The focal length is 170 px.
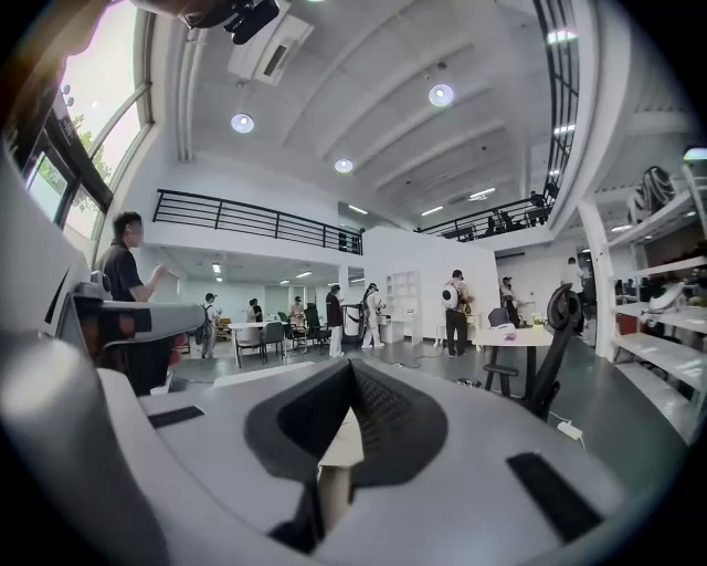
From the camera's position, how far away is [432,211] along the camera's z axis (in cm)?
733.9

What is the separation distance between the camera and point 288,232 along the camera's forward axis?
14.106 ft

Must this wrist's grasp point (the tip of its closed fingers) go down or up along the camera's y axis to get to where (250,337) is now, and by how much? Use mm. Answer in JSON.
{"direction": "down", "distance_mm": 966}

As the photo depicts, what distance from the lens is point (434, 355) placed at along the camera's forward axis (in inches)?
109.12

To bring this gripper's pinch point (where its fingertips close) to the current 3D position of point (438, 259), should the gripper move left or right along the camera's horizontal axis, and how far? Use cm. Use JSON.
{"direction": "right", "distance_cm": 197.1}

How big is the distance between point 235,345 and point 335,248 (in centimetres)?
392.1

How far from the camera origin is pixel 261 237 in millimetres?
3557

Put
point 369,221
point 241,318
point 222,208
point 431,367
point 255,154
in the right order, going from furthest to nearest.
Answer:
point 369,221
point 241,318
point 255,154
point 222,208
point 431,367

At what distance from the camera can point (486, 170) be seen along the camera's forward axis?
14.853 ft

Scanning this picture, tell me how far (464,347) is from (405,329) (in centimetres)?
173.3

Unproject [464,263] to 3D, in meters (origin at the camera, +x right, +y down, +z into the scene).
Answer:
(2.413, -0.328, 3.289)

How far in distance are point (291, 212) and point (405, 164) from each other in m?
4.292

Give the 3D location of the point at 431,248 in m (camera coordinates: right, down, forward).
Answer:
(1.859, -0.745, 3.835)

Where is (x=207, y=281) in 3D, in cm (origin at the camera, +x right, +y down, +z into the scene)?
(-612.6, 12.0, 548.4)

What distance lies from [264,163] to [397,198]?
5.449 meters

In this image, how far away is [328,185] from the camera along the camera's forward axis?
16.817 ft

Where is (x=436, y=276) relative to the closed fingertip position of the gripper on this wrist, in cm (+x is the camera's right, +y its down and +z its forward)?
(193.2, -8.9, 359.4)

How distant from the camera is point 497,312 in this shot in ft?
8.411

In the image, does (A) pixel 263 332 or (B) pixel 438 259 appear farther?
(B) pixel 438 259

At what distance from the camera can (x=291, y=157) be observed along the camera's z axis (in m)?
4.247

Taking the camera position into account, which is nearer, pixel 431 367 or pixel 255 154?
pixel 431 367

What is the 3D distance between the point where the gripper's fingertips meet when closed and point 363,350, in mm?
3732

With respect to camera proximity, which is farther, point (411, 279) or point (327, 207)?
point (327, 207)

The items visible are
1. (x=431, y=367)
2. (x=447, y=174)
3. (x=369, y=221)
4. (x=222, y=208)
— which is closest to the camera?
(x=431, y=367)

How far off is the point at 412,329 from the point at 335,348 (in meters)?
1.797

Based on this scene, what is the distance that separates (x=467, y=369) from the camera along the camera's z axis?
1.954 meters

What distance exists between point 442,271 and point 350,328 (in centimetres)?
266.9
